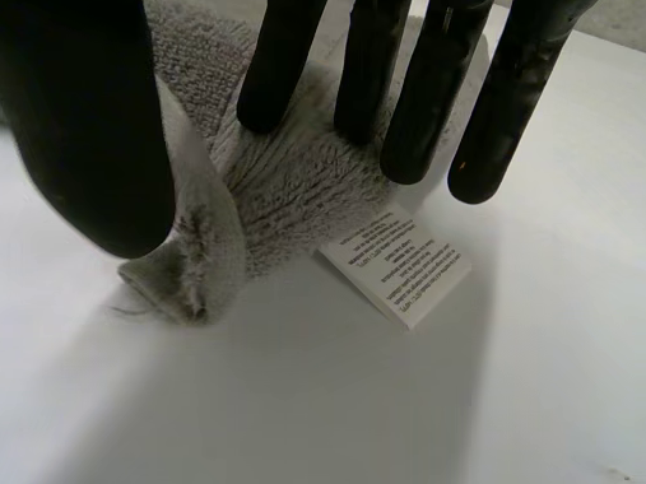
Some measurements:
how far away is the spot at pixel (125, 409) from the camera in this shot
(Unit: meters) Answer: From where the picture was taken, the spot at pixel (125, 409) is about 0.164 m away.
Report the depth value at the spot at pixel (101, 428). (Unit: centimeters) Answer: The camera sees the spot at pixel (101, 428) at a depth of 15.9 cm.
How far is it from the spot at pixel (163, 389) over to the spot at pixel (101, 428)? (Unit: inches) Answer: A straight line from the spot at pixel (163, 389) to the spot at pixel (101, 428) would be 0.9 in long.
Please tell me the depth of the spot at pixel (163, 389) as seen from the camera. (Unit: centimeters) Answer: From the lens, the spot at pixel (163, 389) is about 17.1 cm away.
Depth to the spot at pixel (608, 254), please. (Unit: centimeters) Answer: The distance from the camera to the spot at pixel (608, 254) is 27.9 cm.
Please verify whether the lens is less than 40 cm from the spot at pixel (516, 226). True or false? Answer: True.
